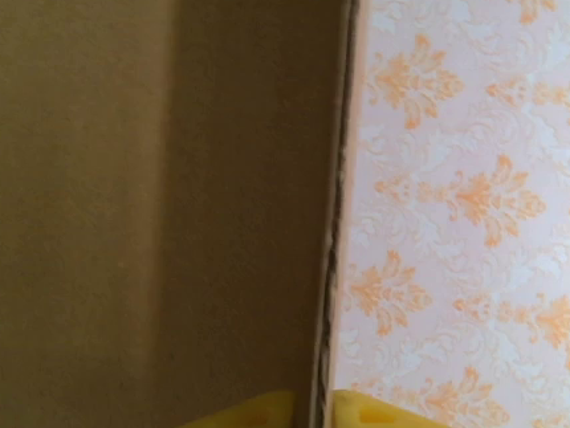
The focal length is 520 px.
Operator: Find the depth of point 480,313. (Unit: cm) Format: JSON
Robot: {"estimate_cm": 33.7}
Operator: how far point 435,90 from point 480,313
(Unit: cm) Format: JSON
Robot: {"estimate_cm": 15.0}
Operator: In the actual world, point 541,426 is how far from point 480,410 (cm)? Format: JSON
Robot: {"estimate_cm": 4.0}
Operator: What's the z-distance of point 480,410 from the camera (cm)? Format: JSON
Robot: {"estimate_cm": 34.3}
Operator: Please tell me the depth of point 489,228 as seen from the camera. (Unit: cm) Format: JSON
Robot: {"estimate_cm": 33.0}
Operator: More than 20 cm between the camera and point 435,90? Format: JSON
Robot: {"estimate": true}
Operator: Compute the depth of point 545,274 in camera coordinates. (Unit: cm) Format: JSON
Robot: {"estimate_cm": 32.4}
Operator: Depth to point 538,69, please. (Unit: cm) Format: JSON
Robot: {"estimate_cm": 31.4}
